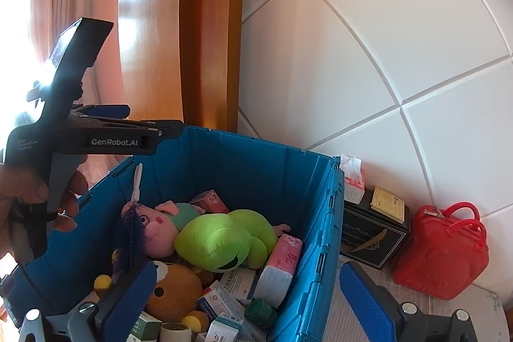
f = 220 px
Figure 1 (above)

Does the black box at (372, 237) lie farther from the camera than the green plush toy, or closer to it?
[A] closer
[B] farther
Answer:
[B]
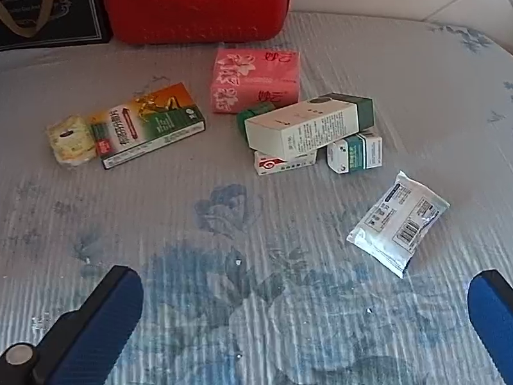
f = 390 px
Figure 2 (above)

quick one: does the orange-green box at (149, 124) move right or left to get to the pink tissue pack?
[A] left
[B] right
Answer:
[B]
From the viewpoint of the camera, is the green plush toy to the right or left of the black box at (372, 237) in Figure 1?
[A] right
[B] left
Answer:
[B]
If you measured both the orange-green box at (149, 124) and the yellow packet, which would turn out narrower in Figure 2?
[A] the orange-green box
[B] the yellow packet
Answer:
[B]
